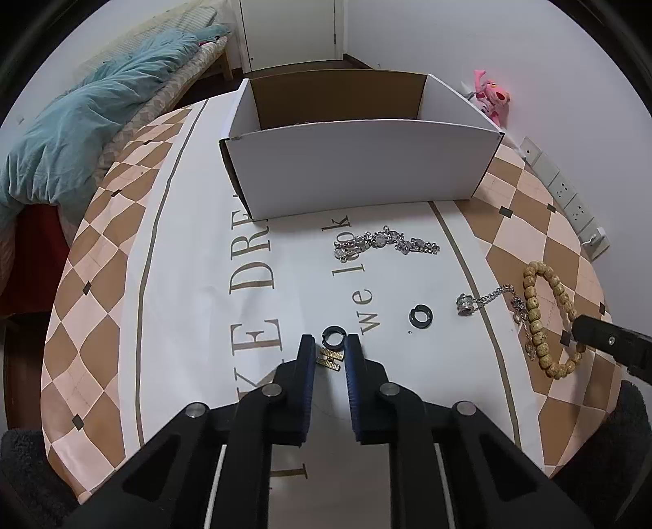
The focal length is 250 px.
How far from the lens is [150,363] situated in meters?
0.12

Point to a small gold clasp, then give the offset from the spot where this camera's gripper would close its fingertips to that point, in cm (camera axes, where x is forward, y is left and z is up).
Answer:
[331, 359], offset (-0.5, -0.2, -0.9)

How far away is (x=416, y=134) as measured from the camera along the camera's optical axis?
121 millimetres

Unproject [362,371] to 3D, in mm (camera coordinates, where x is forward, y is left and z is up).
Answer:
(92, -13, -37)

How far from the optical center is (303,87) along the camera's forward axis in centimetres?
17.9

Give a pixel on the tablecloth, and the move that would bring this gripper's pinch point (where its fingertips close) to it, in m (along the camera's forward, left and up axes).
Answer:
(195, 285), offset (0.016, 0.086, 0.029)

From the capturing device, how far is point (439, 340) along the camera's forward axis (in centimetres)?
12.9

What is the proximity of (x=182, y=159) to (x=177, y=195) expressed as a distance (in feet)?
0.22

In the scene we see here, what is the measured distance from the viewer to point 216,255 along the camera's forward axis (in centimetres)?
15.7

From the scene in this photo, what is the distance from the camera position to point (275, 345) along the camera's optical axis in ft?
0.42

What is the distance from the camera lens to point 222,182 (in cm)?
19.3

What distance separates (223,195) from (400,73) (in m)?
0.20

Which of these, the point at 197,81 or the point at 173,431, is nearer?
the point at 173,431

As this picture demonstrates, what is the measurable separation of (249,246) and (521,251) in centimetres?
20.8

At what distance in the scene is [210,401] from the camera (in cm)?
11.3

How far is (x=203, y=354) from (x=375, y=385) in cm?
9.8

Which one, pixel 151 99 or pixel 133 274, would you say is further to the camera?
pixel 151 99

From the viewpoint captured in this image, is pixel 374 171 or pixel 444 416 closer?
pixel 444 416

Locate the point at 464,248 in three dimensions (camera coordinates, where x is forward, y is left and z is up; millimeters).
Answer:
(157, -96, 20)

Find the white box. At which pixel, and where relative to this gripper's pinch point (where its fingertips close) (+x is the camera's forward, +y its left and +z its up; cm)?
(359, 170), offset (1.3, -1.9, 10.0)
